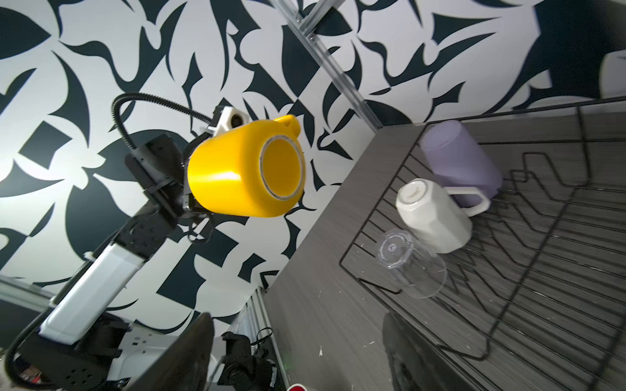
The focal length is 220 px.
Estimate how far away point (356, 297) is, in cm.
47.6
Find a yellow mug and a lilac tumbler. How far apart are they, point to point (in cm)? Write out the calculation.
Yellow mug: at (246, 168), depth: about 17.6 cm
Lilac tumbler: at (461, 166), depth: about 33.2 cm
Offset across the image: about 28.9 cm
Depth offset = 33.2 - 17.6 = 15.6 cm
Distance = sqrt(offset across the image^2 + depth offset^2) = sqrt(28.9^2 + 15.6^2) = 32.8 cm
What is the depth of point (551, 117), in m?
0.385
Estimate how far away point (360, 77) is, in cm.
68.7
